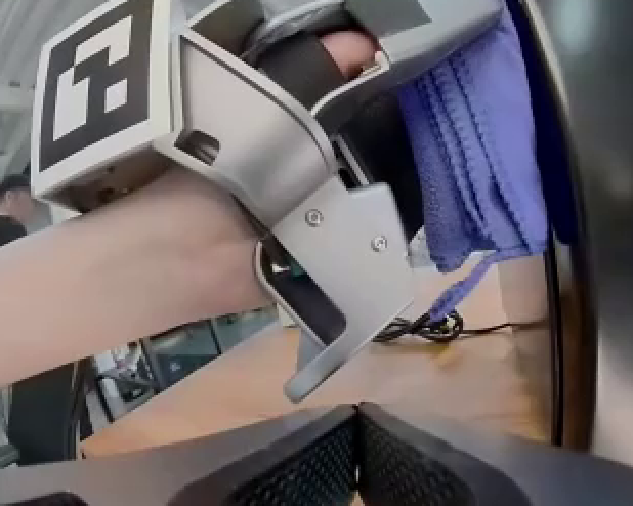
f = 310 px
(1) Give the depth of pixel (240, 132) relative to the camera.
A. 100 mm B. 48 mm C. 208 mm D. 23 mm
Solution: A.
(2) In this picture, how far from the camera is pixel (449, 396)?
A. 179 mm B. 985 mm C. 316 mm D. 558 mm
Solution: C.
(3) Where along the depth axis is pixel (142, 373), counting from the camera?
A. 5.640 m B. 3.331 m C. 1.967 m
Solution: C.
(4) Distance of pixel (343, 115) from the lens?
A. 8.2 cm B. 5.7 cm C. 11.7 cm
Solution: C.
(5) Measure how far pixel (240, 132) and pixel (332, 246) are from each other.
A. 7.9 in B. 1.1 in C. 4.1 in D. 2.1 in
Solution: D.
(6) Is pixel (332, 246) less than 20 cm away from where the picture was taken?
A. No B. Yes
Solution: B.
